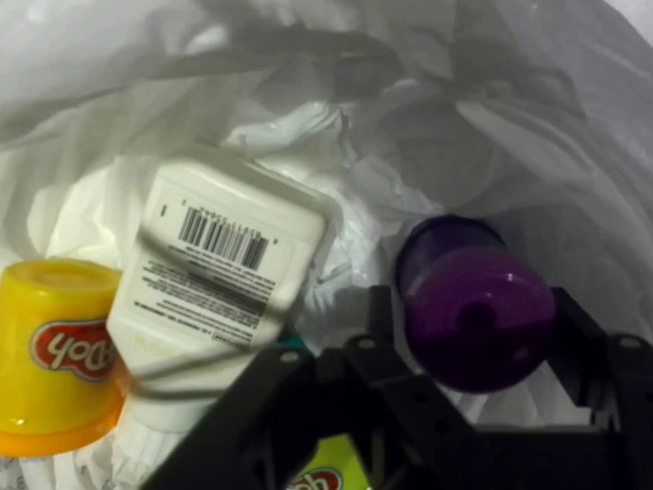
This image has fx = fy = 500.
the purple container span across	40 mm
